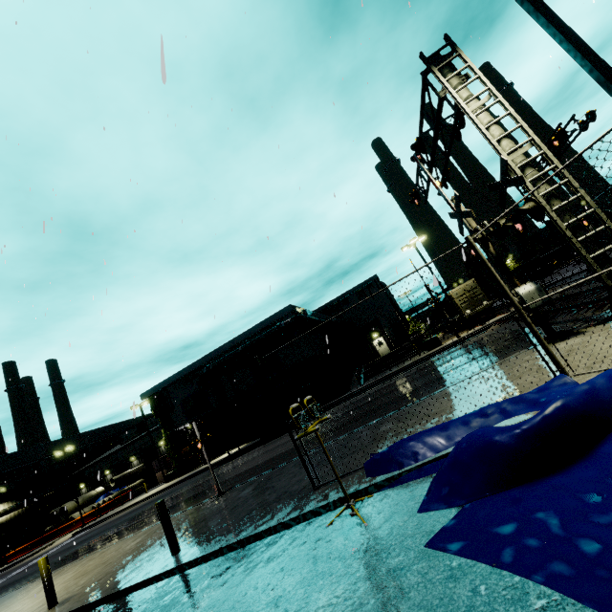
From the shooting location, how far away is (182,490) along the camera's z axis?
75.2 feet

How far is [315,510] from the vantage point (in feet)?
18.0

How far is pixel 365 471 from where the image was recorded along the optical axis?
5.74 meters

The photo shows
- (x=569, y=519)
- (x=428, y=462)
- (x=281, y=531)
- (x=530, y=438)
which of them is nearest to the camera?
(x=569, y=519)

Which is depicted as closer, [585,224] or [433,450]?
[433,450]

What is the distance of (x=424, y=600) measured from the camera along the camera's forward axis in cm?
265

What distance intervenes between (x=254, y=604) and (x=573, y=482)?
155 inches

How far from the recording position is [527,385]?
6090 mm

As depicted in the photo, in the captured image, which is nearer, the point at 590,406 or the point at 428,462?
the point at 590,406

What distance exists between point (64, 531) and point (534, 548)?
57348 millimetres

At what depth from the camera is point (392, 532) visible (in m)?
3.86

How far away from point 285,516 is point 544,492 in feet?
14.6

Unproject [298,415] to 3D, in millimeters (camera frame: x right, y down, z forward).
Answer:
(-117, 1788, 4996)

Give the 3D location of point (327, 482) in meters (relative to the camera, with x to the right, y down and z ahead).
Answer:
(0.45, 3.70, 6.41)

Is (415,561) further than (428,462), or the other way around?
(428,462)

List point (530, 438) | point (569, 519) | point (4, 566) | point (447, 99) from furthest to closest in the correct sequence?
point (4, 566), point (447, 99), point (530, 438), point (569, 519)

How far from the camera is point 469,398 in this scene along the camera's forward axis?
23.8ft

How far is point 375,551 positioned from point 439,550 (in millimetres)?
936

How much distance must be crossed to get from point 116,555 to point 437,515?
39.3 ft

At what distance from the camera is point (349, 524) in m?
4.61

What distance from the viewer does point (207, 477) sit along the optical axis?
875 inches

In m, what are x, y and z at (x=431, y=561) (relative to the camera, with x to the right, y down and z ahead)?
(1.25, 2.54, 3.04)

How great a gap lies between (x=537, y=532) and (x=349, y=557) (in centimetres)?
220
